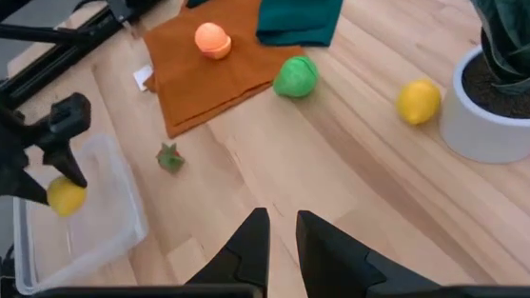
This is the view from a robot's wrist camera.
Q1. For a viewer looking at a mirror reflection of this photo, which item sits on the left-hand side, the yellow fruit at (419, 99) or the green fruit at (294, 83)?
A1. The yellow fruit

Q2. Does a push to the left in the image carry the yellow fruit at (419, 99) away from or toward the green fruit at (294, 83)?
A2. Toward

